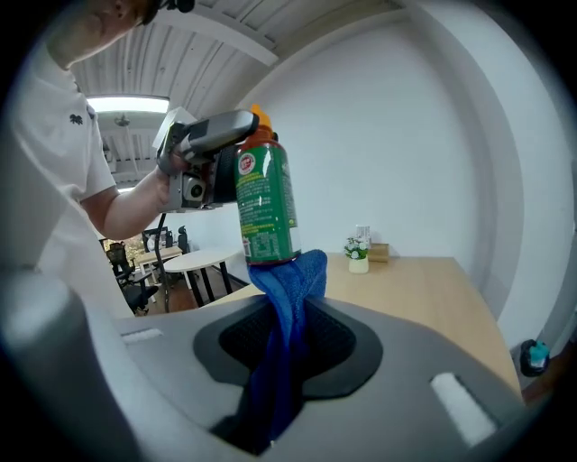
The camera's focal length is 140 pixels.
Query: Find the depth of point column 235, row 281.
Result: About 240cm
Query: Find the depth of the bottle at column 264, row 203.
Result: About 10cm
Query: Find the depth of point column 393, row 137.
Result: About 60cm
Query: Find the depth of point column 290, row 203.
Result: About 11cm
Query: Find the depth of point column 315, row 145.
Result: About 94cm
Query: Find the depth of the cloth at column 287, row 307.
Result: About 9cm
